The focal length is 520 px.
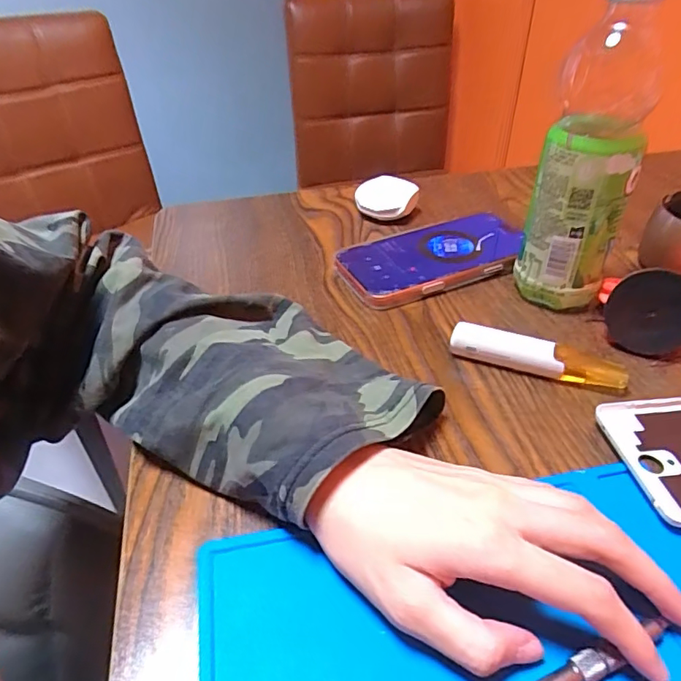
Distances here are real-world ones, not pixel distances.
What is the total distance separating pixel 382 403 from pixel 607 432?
12.6cm

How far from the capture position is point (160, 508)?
0.858 ft

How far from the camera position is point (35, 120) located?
103.5 cm

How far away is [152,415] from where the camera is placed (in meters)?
0.270

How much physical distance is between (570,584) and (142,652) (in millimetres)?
169

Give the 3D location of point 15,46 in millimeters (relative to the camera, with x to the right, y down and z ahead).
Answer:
(-606, -549, 965)

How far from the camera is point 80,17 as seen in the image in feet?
3.297

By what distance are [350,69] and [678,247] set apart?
1054 mm

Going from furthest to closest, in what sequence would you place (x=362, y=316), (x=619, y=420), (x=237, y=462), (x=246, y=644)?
(x=362, y=316) → (x=619, y=420) → (x=237, y=462) → (x=246, y=644)

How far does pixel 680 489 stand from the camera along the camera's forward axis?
259 millimetres

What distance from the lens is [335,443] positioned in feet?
0.748

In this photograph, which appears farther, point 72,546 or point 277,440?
point 72,546

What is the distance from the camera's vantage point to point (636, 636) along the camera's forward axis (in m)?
0.184

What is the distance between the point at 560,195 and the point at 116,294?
0.286 meters

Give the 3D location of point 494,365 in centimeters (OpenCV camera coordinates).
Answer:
(10.0, 1.6, 33.6)

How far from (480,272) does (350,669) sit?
299 millimetres

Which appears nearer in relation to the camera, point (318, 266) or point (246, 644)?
point (246, 644)

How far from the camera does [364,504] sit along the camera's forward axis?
0.715 ft

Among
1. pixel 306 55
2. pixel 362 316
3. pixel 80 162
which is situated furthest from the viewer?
pixel 306 55

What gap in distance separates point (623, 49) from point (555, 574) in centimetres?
28.8

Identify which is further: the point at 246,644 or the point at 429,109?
the point at 429,109

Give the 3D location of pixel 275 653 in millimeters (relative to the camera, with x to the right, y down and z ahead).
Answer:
(-26, 127, 209)

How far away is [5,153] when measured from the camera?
1.056 metres
